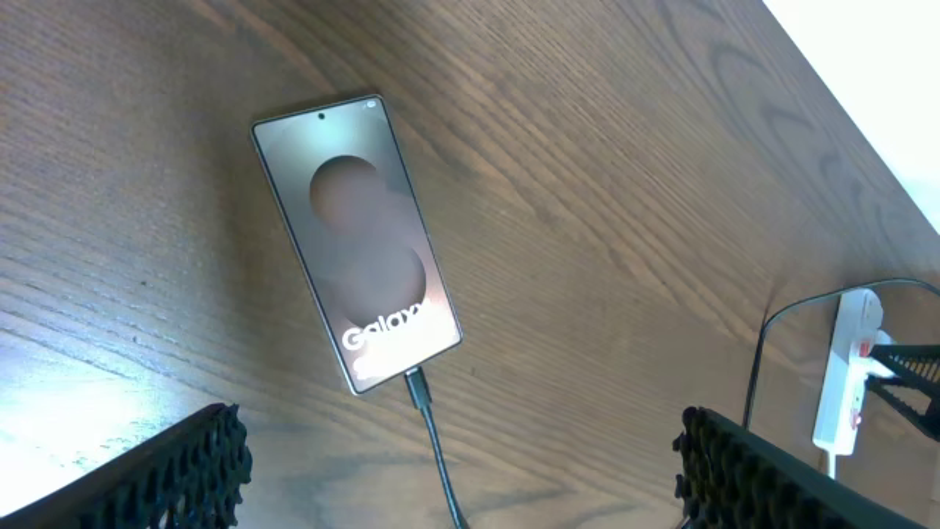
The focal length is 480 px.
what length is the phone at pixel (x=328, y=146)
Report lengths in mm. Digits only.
160
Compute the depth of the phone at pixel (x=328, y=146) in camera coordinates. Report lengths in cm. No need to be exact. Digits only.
27
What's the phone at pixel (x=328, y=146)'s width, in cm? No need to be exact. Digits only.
8
